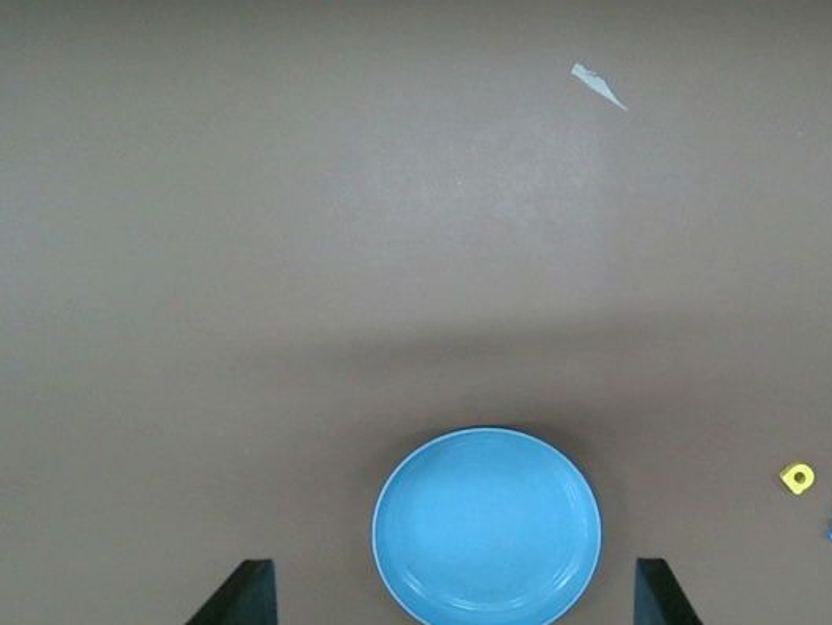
Prompt: Determine how far the end effector tips are from the blue plate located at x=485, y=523.
(1) 186mm (2) 393mm (3) 88mm (4) 828mm
Response: 2

